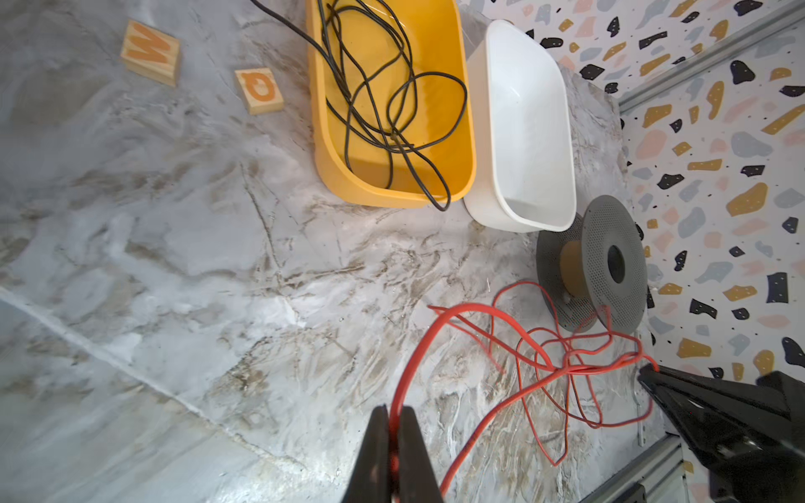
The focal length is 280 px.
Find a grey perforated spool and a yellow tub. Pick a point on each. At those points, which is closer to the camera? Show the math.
Grey perforated spool: pixel (608, 229), depth ≈ 42.3 cm
Yellow tub: pixel (429, 18), depth ≈ 32.8 cm
Compare the depths: 32.8 < 42.3
Closer: yellow tub
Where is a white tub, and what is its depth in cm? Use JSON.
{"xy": [521, 198], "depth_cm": 43.1}
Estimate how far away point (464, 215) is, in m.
0.368
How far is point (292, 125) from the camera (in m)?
0.268
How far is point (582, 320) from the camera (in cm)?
47.4
